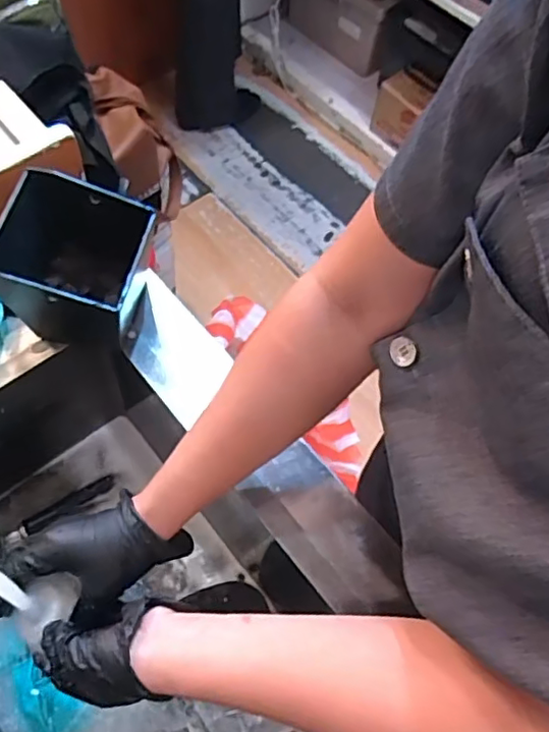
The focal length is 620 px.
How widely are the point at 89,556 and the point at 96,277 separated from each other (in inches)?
10.55

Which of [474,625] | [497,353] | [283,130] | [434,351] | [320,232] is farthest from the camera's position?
[283,130]

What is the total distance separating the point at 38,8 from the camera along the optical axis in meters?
0.991

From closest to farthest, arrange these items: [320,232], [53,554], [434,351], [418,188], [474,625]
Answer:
[474,625] < [418,188] < [434,351] < [53,554] < [320,232]

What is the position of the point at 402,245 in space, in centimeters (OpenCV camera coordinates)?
(6.6, -6.3, 34.6)

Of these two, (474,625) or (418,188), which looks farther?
(418,188)

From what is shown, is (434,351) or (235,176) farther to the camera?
(235,176)

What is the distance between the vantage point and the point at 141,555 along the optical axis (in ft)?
1.405

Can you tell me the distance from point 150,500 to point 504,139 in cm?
30.4

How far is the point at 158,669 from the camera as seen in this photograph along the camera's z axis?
38.4 cm

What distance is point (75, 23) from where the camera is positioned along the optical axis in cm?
150.8

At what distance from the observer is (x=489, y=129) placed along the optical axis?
0.954 ft

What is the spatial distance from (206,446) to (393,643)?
6.58 inches

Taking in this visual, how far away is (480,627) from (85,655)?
254 millimetres

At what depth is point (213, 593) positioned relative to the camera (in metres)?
0.621

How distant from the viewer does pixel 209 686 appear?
0.373m

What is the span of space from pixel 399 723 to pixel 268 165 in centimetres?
157.8

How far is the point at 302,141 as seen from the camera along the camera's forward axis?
1771 millimetres

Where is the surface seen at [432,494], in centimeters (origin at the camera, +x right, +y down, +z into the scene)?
(7.8, 6.6, 32.3)

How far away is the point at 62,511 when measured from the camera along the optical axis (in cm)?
65.2

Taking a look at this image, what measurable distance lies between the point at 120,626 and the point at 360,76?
1755 mm

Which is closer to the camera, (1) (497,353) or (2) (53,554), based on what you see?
(1) (497,353)

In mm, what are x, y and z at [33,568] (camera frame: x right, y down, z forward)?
(-178, 150, 431)
